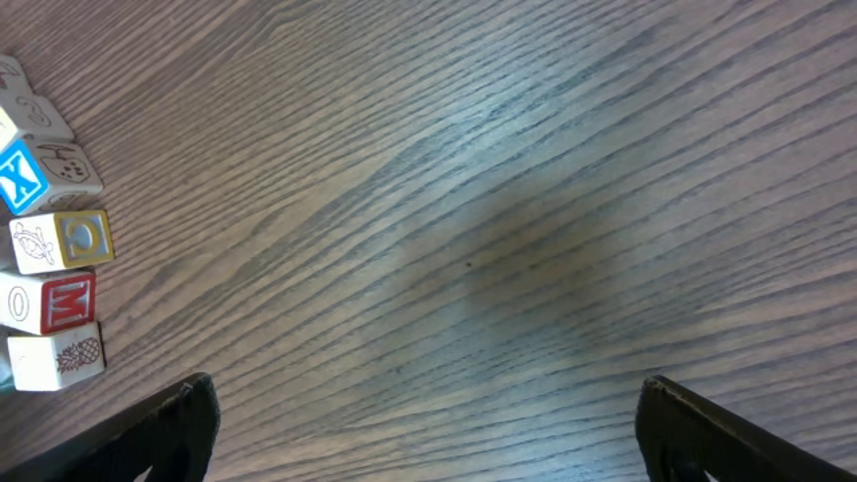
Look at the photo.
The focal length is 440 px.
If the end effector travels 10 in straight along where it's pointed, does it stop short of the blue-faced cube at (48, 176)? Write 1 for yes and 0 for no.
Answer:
0
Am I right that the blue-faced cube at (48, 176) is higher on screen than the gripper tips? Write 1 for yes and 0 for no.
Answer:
1.
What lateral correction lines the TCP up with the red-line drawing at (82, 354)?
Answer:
Estimate: 19.8 cm left.
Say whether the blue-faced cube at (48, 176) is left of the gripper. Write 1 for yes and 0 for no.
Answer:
1
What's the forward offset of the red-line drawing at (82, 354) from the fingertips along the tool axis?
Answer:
12.4 cm in the pointing direction.
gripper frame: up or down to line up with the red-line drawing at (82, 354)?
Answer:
Move down.
